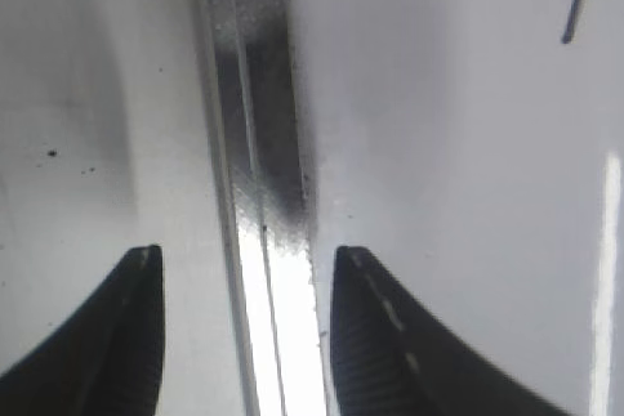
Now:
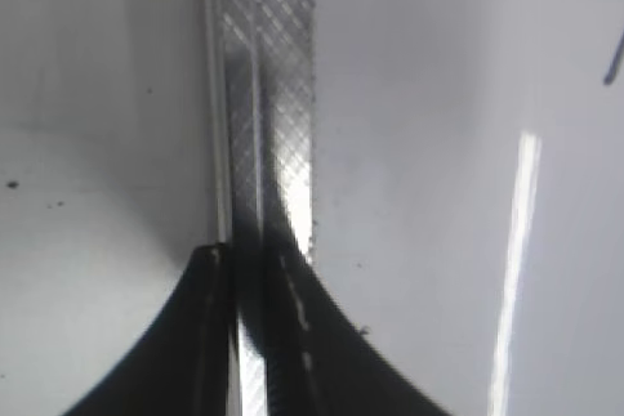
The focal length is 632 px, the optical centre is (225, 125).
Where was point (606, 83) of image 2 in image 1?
[564, 42]
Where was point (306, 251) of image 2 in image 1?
[299, 203]
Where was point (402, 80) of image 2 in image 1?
[374, 50]
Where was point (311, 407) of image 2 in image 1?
on the gripper
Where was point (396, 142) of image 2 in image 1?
[374, 105]
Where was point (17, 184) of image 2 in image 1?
[55, 153]
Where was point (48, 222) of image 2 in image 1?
[81, 181]
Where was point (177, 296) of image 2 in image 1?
on the gripper
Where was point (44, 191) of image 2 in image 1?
[77, 154]
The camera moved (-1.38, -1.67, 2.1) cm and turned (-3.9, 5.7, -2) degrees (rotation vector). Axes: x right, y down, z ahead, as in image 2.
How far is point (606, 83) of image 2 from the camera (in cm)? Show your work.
Same point in image 1: (564, 42)
Lens distortion: small
Corrected for the turn = (564, 42) rotated by (3.9, -5.7, 2) degrees = (493, 13)
Shift in x = 493 - 606 = -113 px
Pixels from centre = 493 - 225 = 268 px
Depth = (focal length * move right - pixels from centre * move ahead) / shift = (632 * (-1.38) - 268 * 2.1) / (-113) = (-872.16 - 562.8) / (-113) = -1434.96 / (-113) = 12.7 cm
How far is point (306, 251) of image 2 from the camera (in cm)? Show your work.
Same point in image 1: (299, 203)
Lens distortion: small
Corrected for the turn = (299, 203) rotated by (3.9, -5.7, 2) degrees = (234, 161)
Shift in y = 161 - 251 = -90 px
Pixels from centre = 161 - 125 = 36 px
Depth = (focal length * move down - pixels from centre * move ahead) / shift = (632 * (-1.67) - 36 * 2.1) / (-90) = (-1055.44 - 75.6) / (-90) = -1131.04 / (-90) = 12.6 cm
